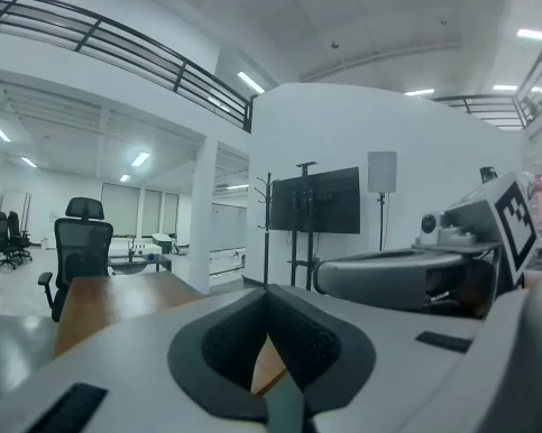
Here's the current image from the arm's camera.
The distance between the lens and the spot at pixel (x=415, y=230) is 152.5 centimetres.
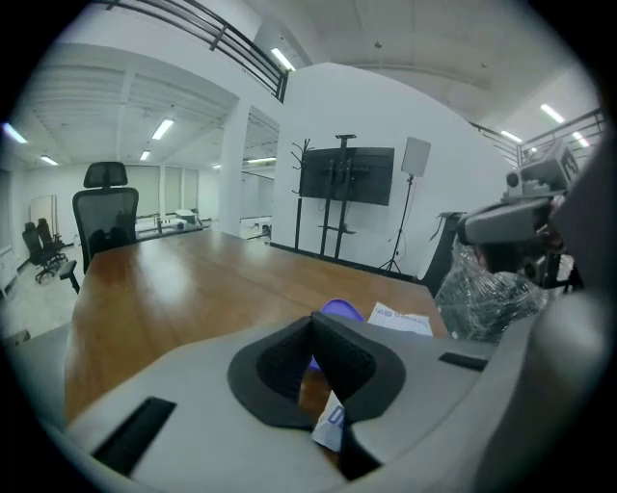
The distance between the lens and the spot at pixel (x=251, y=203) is 264.8 centimetres.
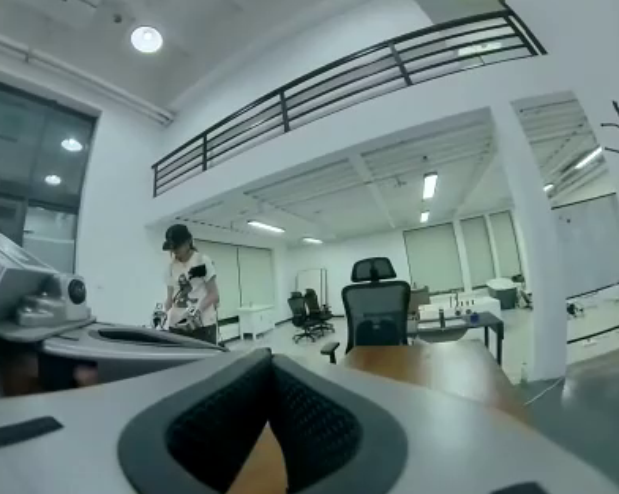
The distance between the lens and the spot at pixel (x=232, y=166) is 291.2 centimetres.
